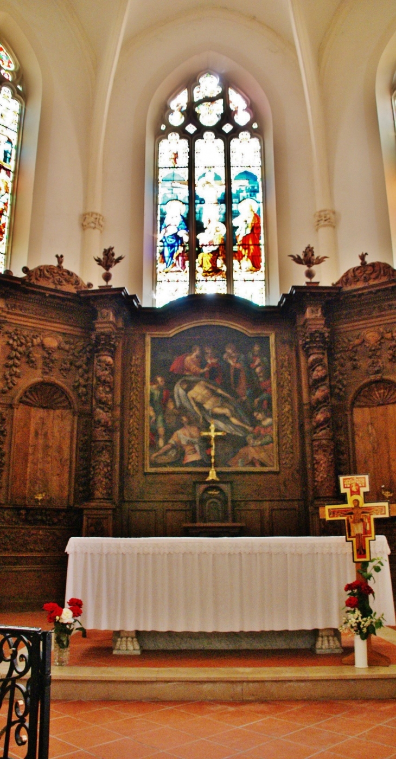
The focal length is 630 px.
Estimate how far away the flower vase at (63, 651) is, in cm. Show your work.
Endpoints: (61, 634), (59, 666)
Physical size ≈ 31.5 cm
Apparent size = √((61 - 59)² + (666 - 634)²) = 32 px
Distance = focal length · physical size / apparent size = 630 · 31.5 / 32 = 620.2 cm
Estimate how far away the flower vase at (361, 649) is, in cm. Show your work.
Endpoints: (359, 635), (360, 668)
Physical size ≈ 31.5 cm
Apparent size = √((360 - 359)² + (668 - 635)²) = 33 px
Distance = focal length · physical size / apparent size = 630 · 31.5 / 33 = 601.4 cm
